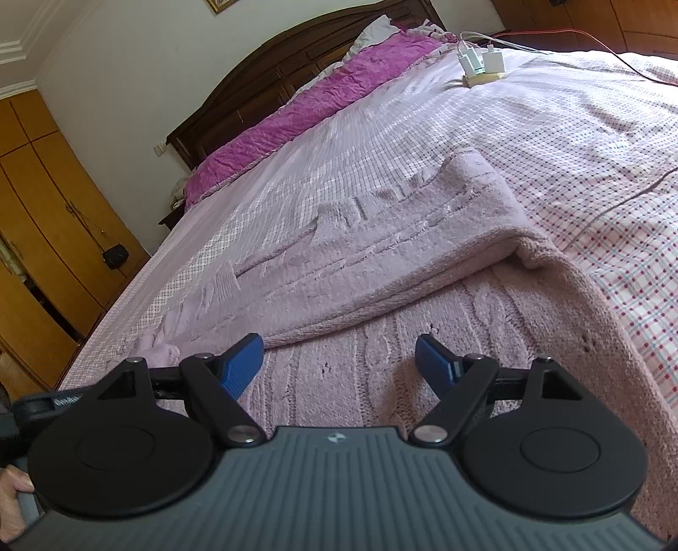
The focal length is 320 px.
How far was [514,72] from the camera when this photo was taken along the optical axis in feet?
1.848

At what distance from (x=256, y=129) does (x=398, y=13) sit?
1.321m

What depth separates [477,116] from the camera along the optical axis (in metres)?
0.391

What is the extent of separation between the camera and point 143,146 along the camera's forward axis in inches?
81.75

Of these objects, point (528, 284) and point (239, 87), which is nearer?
point (528, 284)

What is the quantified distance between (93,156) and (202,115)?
1.186 meters

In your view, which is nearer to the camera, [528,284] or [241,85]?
[528,284]

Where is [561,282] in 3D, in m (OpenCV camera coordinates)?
(0.114, 0.009, 0.134)

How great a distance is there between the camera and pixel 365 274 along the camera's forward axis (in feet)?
0.795

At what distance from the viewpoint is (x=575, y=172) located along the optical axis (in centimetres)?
19.5

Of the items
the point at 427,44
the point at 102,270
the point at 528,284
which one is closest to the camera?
the point at 528,284

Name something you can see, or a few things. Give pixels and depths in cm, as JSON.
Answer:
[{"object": "pale lilac knitted sweater", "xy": [382, 271], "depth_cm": 23.4}, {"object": "checked pink-white cover", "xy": [593, 140], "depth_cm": 21.2}, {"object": "magenta quilt", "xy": [322, 102], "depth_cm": 146.3}, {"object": "dark headboard", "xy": [271, 85], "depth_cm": 187.4}]

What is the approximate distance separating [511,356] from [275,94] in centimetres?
219.7

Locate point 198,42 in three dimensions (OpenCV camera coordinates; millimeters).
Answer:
(-1035, -1614, 1698)

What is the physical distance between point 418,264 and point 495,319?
0.253 ft

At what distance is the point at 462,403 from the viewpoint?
0.066 m

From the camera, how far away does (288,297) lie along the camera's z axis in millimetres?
275

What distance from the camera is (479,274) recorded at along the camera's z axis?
0.599 ft
